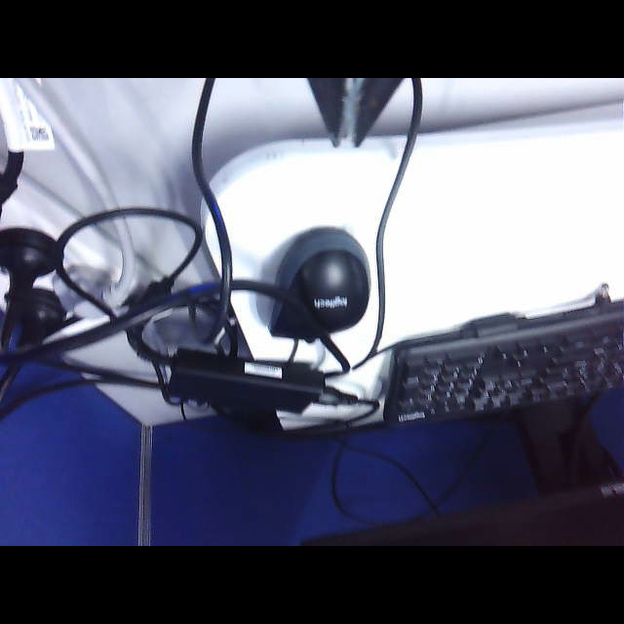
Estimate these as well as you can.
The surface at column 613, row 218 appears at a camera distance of 29cm.
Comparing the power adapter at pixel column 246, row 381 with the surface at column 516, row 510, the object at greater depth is the surface at column 516, row 510.
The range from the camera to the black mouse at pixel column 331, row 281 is 25cm.
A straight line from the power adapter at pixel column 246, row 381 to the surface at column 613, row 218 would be 28cm long.
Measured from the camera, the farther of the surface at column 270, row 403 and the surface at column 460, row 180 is the surface at column 270, row 403.
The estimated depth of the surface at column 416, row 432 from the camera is 60cm.
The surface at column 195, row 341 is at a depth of 43cm.
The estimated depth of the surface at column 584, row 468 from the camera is 47cm.
